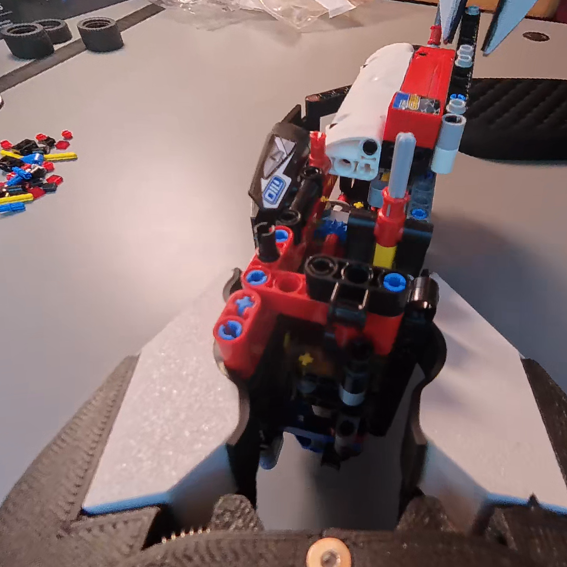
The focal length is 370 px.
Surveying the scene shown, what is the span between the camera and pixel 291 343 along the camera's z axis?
0.102 m

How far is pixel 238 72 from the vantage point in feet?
1.475

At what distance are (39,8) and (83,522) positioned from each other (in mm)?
671

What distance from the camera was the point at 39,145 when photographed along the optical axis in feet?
1.169

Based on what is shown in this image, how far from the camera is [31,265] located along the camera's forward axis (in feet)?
0.861

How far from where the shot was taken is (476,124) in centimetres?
31.8

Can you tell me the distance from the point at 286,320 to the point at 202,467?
44 millimetres

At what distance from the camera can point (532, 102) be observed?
1.107ft

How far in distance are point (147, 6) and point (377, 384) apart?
0.695 meters

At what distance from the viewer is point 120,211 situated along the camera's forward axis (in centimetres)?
29.4

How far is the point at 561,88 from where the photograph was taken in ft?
1.163

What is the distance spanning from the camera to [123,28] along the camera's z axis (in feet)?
1.804

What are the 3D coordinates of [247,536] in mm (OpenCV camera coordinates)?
(-5, 36, 52)

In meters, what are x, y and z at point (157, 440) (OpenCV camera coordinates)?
(-0.023, 0.030, 0.072)

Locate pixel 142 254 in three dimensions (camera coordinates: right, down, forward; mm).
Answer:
(-89, -16, 263)
